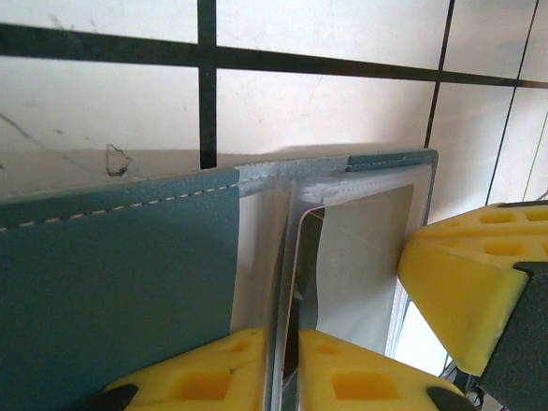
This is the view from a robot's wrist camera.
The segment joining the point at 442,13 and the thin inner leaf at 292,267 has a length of 4.0 inches.
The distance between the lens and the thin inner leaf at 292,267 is 3.5 inches.
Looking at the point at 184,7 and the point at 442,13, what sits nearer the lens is the point at 184,7.
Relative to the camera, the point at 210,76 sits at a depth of 2.7 inches.
